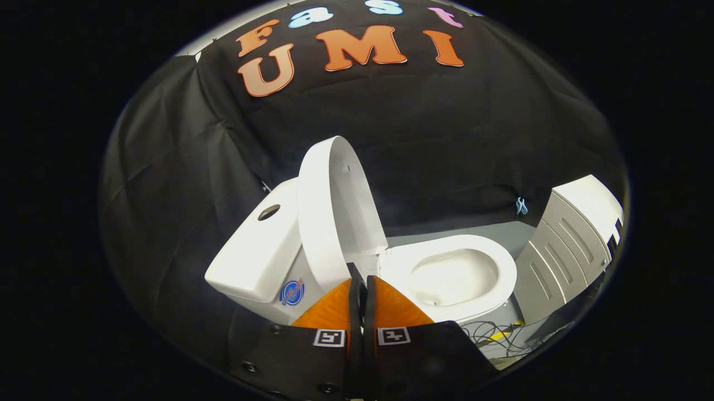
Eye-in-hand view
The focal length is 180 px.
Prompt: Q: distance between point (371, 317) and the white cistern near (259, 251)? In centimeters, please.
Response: Point (371, 317) and the white cistern near (259, 251) sit about 19.6 cm from each other.

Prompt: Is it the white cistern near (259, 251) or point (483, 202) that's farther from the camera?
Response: Of the white cistern near (259, 251) and point (483, 202), the one sitting further away is point (483, 202).

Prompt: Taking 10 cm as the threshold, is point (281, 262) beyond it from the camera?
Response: Yes.

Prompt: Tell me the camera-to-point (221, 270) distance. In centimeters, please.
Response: From the viewpoint of this photo, point (221, 270) is 19.6 cm away.

